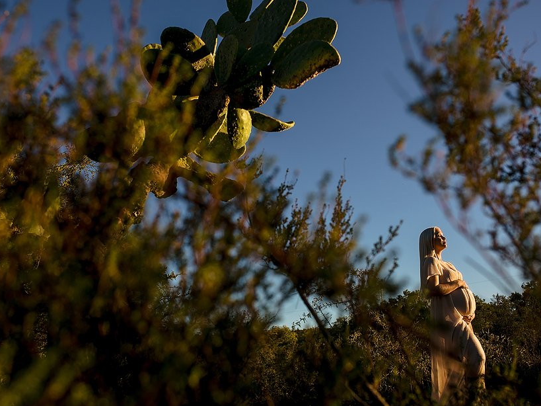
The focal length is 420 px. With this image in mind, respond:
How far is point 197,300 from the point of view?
1862 millimetres

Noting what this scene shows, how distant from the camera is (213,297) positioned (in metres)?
1.92

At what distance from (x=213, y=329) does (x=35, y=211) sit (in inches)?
36.4

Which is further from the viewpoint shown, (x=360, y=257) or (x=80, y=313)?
(x=360, y=257)

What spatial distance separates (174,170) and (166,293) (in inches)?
51.5

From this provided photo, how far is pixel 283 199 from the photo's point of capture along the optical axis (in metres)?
2.67

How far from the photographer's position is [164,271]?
1934mm

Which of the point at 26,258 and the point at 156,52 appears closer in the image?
the point at 26,258

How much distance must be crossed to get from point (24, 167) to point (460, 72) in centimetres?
211

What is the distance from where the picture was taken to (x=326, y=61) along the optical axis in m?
3.28

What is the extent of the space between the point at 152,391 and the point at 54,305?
1.69 feet

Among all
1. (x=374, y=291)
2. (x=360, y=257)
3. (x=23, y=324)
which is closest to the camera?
(x=23, y=324)

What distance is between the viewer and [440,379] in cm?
495

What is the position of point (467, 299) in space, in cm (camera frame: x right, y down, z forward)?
(244, 120, 518)

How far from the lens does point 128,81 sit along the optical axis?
2044mm

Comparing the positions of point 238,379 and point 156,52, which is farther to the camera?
point 156,52

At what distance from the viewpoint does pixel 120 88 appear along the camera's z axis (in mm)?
2060

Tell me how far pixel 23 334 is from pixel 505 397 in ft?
8.86

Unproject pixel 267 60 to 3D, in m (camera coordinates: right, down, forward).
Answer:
(-0.03, -1.28, 3.73)

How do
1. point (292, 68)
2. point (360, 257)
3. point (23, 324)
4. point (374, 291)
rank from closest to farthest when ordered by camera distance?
point (23, 324)
point (374, 291)
point (360, 257)
point (292, 68)

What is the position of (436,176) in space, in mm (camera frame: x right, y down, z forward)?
(786, -127, 1976)

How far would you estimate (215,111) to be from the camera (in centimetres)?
385

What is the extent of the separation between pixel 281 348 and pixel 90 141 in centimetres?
199
